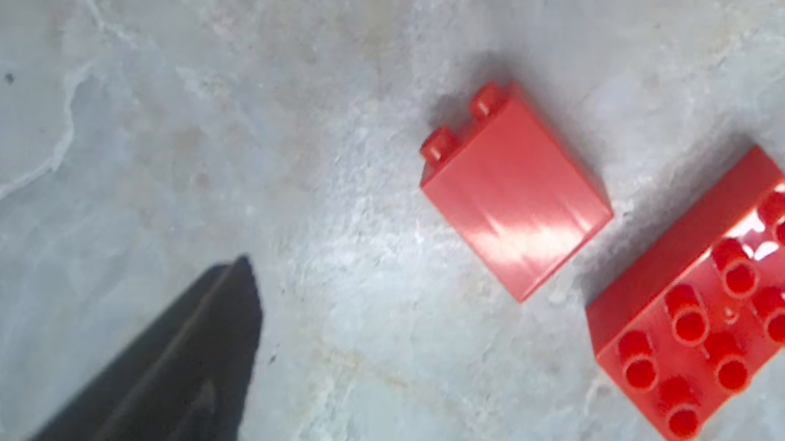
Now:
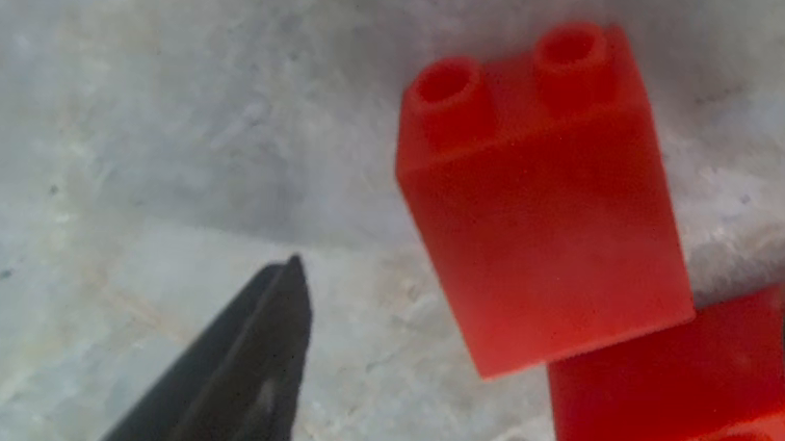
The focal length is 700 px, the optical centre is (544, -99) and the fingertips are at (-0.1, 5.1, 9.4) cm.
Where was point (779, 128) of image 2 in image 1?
[633, 98]
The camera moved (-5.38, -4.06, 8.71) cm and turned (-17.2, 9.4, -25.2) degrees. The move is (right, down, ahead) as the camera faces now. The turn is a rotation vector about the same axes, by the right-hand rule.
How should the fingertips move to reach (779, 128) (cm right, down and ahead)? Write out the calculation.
Match in image 1: (633, 98)
Lens distortion: small
Corrected for the turn = (633, 98) rotated by (17.2, -9.4, 25.2) degrees = (475, -117)
Disparity in x = 475 - 779 = -304 px
Pixels from centre = 475 - 544 = -69 px
Depth = (focal length * move right - pixels from centre * move ahead) / disparity = (700 * (-5.38) - (-69) * 8.71) / (-304) = (-3766 - (-600.99)) / (-304) = -3165.01 / (-304) = 10.4 cm
Right of the camera: about 3.5 cm
Down from the camera: about 3.2 cm
From the fingertips = (right, down, depth) - fingertips = (3.5, 3.2, 10.4) - (-0.1, 5.1, 9.4) = (3.6, -1.9, 1.0) cm
Would closing now pinch that exact spot? no
